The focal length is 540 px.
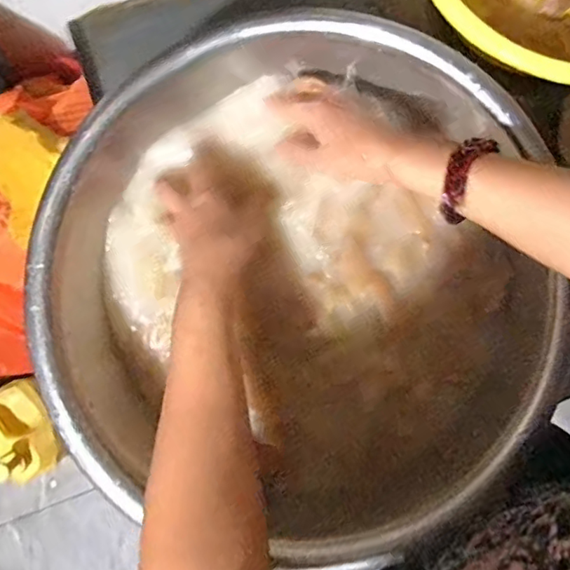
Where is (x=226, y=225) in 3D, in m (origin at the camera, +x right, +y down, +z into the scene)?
(-0.046, -0.054, 0.463)

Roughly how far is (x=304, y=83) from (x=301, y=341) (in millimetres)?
245

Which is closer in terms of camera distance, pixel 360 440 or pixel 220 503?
pixel 220 503

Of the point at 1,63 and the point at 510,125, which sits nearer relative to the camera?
the point at 510,125

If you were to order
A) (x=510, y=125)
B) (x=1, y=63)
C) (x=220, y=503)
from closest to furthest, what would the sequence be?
1. (x=220, y=503)
2. (x=510, y=125)
3. (x=1, y=63)

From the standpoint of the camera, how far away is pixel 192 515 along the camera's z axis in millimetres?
365

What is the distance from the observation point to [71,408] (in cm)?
46.9

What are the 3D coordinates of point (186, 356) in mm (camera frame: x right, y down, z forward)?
(-65, 45, 401)

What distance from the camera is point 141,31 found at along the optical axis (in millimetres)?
619

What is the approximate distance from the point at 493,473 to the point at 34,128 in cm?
73.2

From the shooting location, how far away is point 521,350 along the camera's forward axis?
501 mm

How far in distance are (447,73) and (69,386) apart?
40.8cm

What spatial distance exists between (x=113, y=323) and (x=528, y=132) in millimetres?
414

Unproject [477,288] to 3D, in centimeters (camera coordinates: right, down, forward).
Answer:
(18.7, 0.1, 50.8)

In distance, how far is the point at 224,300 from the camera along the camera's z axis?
0.431 meters

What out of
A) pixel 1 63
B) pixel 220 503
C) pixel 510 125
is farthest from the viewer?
pixel 1 63

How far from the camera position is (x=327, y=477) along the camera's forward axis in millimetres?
526

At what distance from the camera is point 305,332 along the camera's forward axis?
52.0cm

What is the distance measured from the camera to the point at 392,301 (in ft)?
1.653

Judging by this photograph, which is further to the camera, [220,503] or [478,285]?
[478,285]

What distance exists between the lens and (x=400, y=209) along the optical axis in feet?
1.729

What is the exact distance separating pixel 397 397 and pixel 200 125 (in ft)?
1.080

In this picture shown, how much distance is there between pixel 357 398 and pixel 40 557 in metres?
1.359
